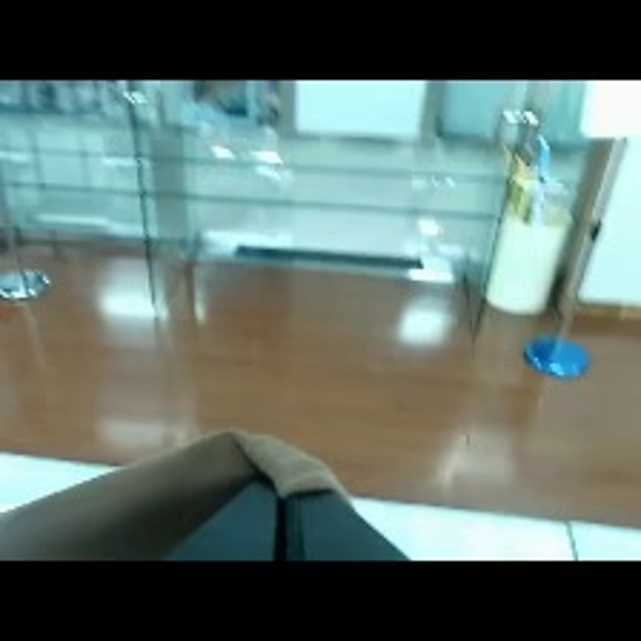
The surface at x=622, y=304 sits 1.48 meters from the camera.
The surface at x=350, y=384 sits 1.28 meters from the camera.
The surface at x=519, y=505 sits 1.02 meters from the camera.
